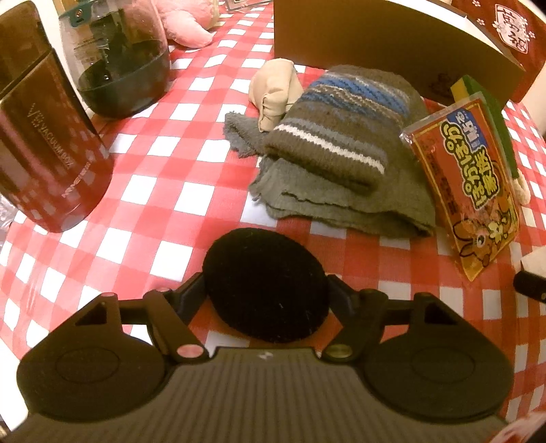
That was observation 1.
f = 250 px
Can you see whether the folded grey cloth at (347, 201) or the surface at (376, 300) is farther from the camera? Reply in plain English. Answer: The folded grey cloth at (347, 201) is deeper.
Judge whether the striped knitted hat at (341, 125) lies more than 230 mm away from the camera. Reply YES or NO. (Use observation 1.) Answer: NO
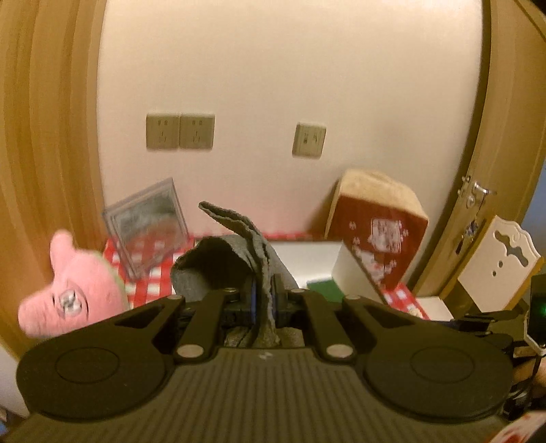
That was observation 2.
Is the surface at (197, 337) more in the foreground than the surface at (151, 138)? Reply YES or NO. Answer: YES
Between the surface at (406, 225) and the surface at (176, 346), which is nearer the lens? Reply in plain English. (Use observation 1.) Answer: The surface at (176, 346) is nearer.
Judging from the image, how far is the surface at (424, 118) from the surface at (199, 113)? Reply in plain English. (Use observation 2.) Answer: roughly 721 mm
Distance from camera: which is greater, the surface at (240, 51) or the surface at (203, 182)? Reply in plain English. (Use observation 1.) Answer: The more distant is the surface at (240, 51).
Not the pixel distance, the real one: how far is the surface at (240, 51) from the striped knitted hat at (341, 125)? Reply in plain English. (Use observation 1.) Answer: 246 mm or so.
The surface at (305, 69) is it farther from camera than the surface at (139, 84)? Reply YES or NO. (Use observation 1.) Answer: YES
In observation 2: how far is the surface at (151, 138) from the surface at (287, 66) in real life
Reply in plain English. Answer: roughly 385 mm
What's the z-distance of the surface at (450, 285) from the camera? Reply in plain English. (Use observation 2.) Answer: I'd estimate 994 mm.
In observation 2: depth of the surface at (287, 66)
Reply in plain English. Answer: The camera is 555 mm from the surface at (287, 66).
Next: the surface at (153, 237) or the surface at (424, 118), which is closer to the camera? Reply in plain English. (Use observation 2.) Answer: The surface at (153, 237) is in front.
